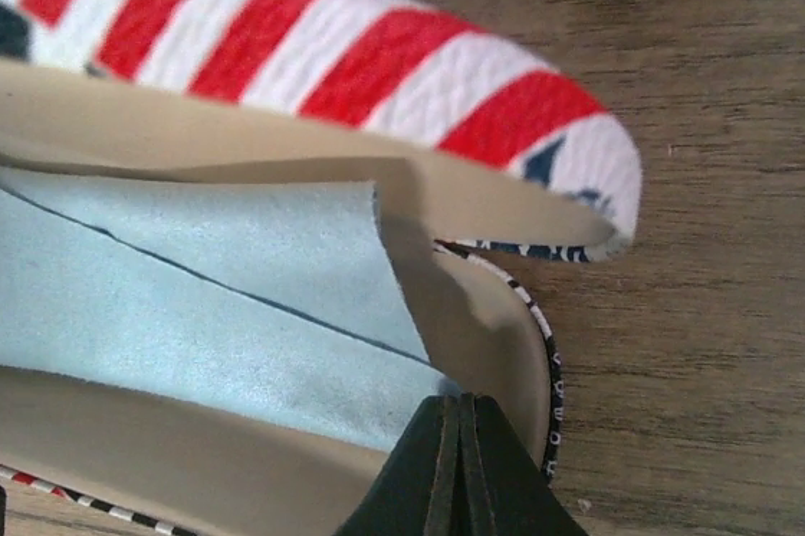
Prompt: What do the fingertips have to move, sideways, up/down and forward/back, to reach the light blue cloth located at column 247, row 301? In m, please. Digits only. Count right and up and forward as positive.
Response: (-0.037, 0.019, 0.011)

